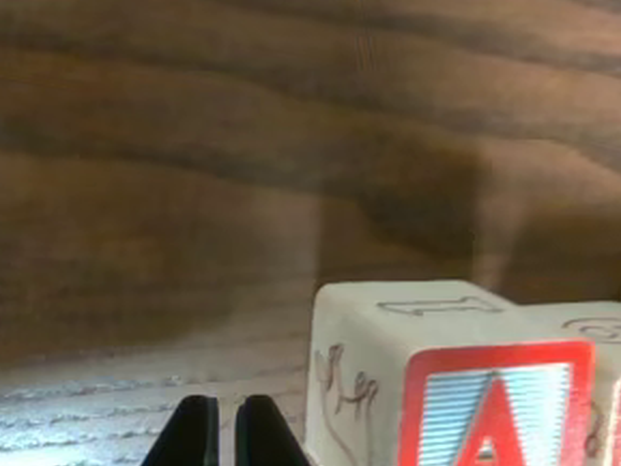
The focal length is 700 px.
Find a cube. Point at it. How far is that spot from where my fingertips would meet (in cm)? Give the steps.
Where the fingertips would meet: pixel (215, 430), depth: about 9.5 cm
Cube: pixel (448, 387), depth: about 9.0 cm
Forward = object depth - fingertip depth = 9.0 - 9.5 = -0.5 cm
Right of the fingertips: about 3.0 cm
Down from the fingertips: about -0.7 cm
Distance = sqrt(forward^2 + right^2 + down^2) = sqrt((-0.5)^2 + 3.0^2 + (-0.7)^2) = 3.1 cm
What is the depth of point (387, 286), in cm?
11.5
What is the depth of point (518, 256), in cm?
12.6
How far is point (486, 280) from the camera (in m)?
0.12
